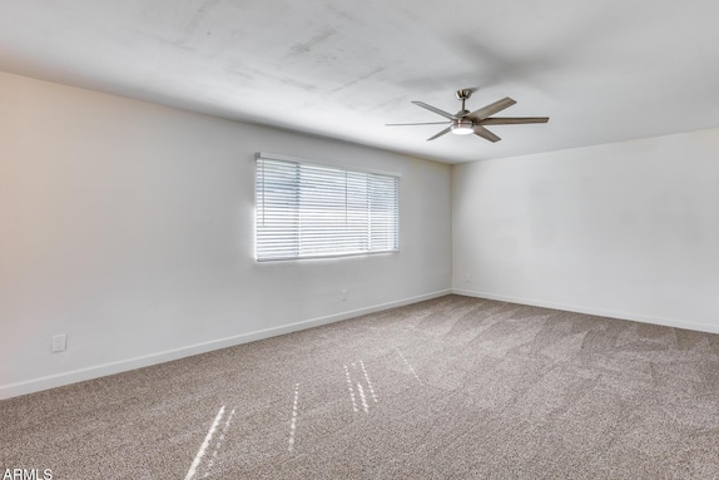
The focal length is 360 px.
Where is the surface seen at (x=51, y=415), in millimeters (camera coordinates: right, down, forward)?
(-2048, 1166, 2485)

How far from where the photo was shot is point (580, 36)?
6.97 ft

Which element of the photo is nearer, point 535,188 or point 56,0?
point 56,0

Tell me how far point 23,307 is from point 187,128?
1.96m

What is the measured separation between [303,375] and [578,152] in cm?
474

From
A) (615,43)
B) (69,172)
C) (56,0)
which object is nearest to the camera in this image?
(56,0)

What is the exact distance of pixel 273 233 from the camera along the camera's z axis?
4135 mm

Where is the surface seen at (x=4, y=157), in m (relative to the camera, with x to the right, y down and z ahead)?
(-2.62, -0.61, 2.71)

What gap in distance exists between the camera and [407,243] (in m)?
5.77

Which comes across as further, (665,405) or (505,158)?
(505,158)

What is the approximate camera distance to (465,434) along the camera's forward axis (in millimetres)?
2216

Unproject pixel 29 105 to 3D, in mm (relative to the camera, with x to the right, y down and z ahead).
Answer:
(-2514, -1024, 2785)

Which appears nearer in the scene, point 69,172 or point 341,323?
point 69,172

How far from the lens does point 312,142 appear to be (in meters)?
4.48

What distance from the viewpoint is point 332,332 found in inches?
170

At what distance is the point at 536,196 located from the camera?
18.1 feet

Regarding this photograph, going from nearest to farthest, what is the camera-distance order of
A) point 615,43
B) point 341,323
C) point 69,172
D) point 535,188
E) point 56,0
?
1. point 56,0
2. point 615,43
3. point 69,172
4. point 341,323
5. point 535,188

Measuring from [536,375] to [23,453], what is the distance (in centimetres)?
349

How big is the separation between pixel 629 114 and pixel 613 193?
1540 millimetres

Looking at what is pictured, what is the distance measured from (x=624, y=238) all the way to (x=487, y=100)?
3.11m

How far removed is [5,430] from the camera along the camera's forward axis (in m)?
2.31

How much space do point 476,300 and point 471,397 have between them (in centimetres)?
351

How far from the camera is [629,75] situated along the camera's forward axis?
2.67m
